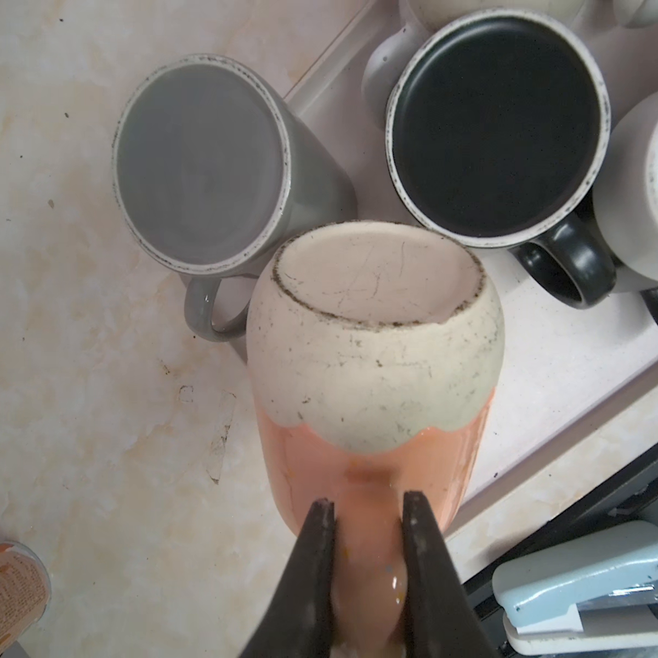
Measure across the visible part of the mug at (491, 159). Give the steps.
Actual size ≈ 7.7 cm
Edges: (388, 162), (604, 156)
Size in pixels = sqrt((604 - 388)^2 + (162 - 156)^2) = 216 px
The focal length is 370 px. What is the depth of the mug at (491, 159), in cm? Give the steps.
Distance from the camera = focal length * actual size / size in pixels = 370 * 7.7 / 216 = 13.2 cm
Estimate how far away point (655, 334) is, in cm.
21.9
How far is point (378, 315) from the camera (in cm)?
9.7
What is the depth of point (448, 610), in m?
0.06
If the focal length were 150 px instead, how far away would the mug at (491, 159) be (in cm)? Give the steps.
Distance from the camera = focal length * actual size / size in pixels = 150 * 7.7 / 216 = 5.3 cm
